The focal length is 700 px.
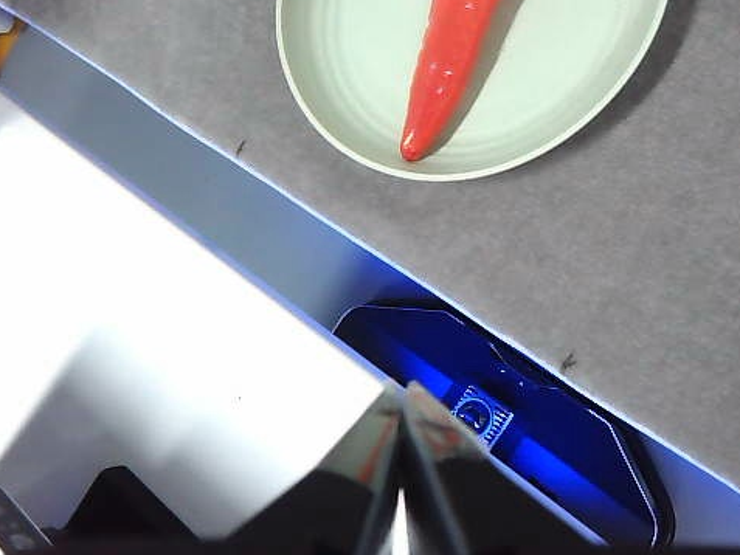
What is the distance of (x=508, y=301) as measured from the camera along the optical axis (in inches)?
13.17

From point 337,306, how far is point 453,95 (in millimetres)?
824

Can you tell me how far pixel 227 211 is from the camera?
4.160 feet

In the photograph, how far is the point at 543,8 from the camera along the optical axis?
1.126 ft

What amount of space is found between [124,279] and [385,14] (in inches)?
8.53

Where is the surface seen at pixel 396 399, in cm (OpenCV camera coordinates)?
(0.5, 2.2, 12.4)

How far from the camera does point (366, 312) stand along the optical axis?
103.1cm

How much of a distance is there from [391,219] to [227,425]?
14.5cm

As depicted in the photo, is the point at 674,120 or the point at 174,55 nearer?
the point at 674,120

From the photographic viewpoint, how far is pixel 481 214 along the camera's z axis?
0.345 metres

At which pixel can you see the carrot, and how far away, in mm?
[463,17], 336 mm

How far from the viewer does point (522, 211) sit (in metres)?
0.338

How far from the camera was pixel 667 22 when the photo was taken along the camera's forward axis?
0.322m

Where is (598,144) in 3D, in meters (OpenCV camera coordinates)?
(0.108, -0.063, 0.328)

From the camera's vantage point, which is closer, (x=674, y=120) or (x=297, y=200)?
(x=674, y=120)

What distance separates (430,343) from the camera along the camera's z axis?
1.002 metres

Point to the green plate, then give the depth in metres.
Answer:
[591, 73], 0.326 metres

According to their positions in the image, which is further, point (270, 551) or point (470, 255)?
point (470, 255)

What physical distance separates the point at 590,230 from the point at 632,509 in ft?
2.120
